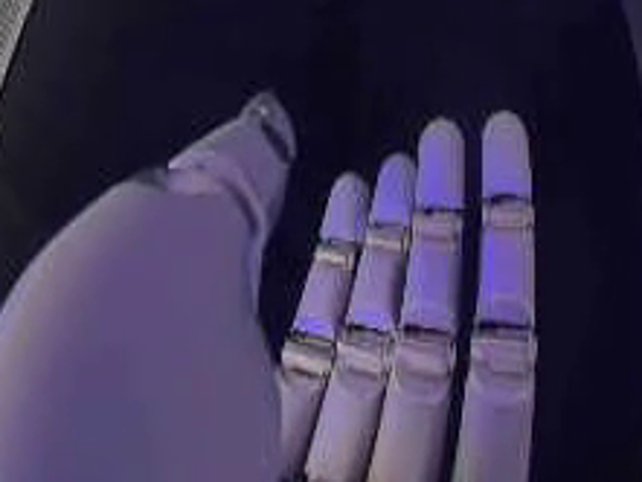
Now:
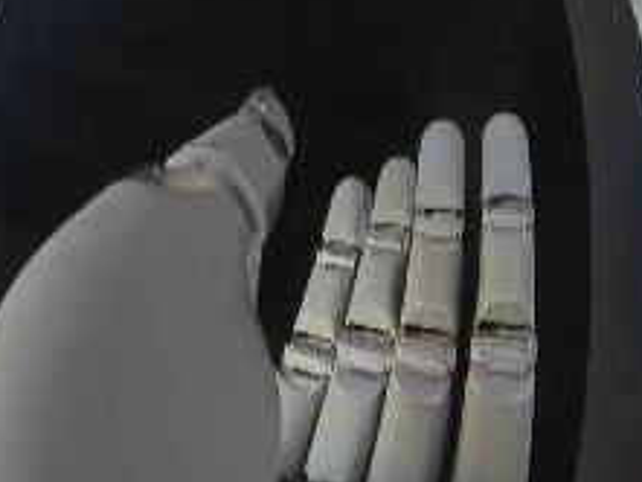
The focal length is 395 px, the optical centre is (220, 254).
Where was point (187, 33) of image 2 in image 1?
[229, 40]
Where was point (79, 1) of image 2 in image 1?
[117, 18]
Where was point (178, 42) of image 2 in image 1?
[220, 50]
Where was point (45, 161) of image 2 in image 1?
[95, 180]
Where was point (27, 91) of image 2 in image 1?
[72, 112]
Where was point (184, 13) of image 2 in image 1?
[224, 20]
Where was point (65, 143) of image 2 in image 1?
[114, 161]
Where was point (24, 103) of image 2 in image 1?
[70, 124]
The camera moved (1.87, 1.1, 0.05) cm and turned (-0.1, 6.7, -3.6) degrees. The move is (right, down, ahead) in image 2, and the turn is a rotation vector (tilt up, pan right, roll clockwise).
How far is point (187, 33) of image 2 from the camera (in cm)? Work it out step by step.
Match in image 1: (229, 40)
Lens distortion: too large to triangulate
Estimated depth ≈ 76.8 cm
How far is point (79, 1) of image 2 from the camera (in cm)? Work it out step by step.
Match in image 1: (117, 18)
Lens distortion: too large to triangulate
Estimated depth ≈ 92.2 cm
